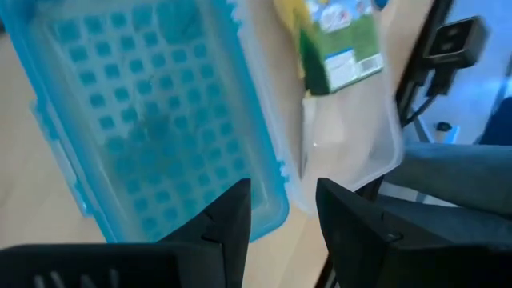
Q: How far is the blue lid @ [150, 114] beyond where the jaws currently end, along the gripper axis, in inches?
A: 4.1in
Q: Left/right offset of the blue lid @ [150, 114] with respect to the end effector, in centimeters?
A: left by 9.7cm
